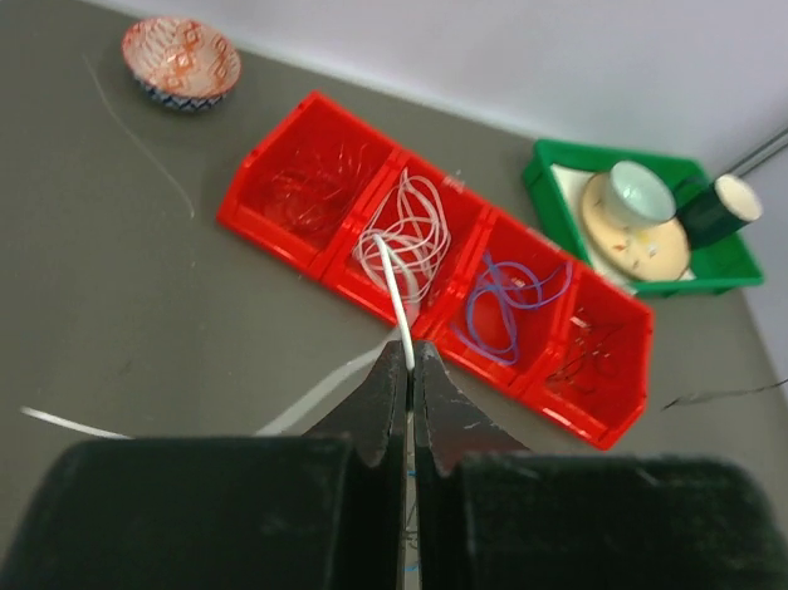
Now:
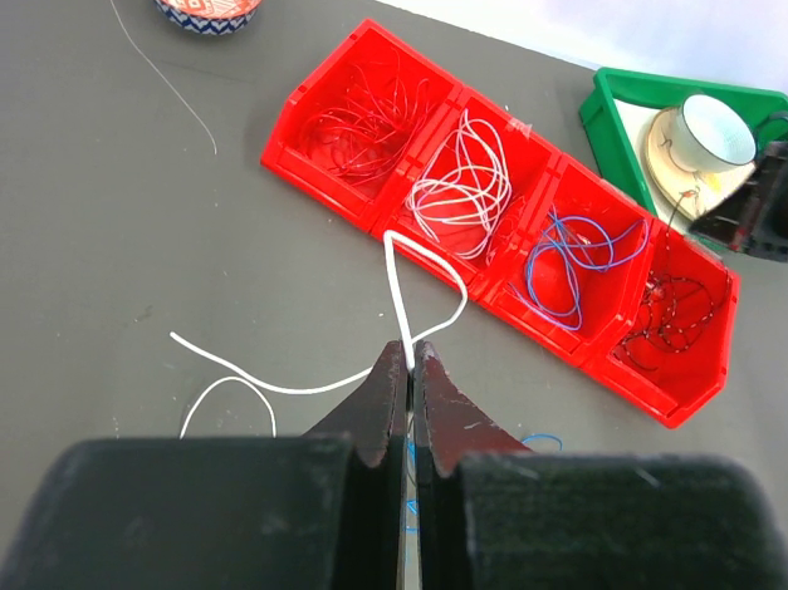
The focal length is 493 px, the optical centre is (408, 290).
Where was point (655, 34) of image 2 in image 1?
[583, 109]
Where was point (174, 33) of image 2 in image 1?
[155, 110]
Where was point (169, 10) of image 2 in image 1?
[151, 90]
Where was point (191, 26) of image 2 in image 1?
[171, 104]
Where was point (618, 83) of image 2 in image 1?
[555, 151]
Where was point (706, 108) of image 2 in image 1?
[632, 172]
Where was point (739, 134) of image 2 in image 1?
[660, 195]
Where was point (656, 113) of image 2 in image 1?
[589, 177]
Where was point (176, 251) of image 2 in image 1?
[154, 306]
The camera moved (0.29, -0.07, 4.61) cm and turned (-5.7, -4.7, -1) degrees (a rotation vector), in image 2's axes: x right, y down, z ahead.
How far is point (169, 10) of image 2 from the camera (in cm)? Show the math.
Same point in image 1: (151, 90)
Lens distortion: small
With the camera's turn undone = (151, 90) rotated by (5.7, 4.7, 1) degrees = (194, 35)
Parallax in x = 194 − 169 = 25 px
Pixels from centre = 194 − 408 = -214 px
Depth = (focal length × move right − pixels from centre × move ahead) ÷ parallax = (493 × 0.29 − (-214) × 4.61) ÷ 25 = (142.97 − (-986.54)) ÷ 25 = 1129.51 ÷ 25 = 45.2 cm
